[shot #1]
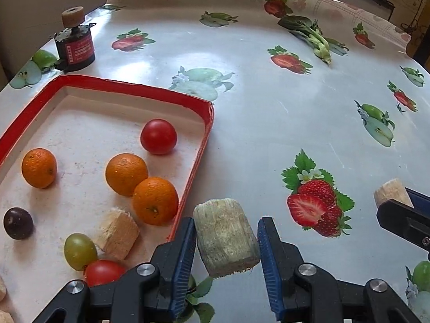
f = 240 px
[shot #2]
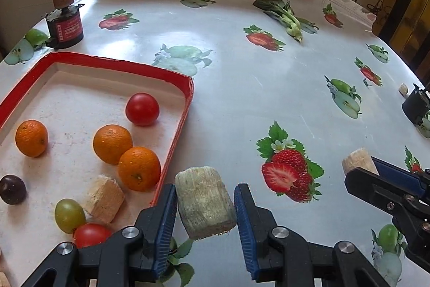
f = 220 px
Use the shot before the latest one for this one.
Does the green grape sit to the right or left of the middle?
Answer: left
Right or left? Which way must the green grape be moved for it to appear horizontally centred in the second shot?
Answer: right
